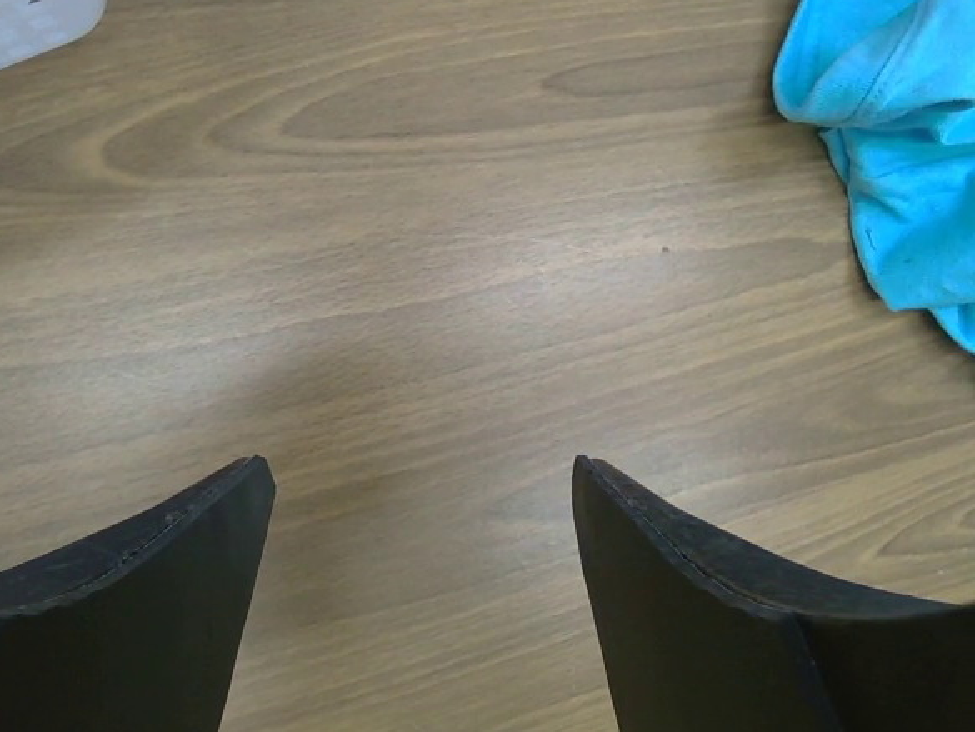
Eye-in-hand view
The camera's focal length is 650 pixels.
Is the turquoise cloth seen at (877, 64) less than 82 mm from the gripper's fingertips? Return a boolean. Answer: False
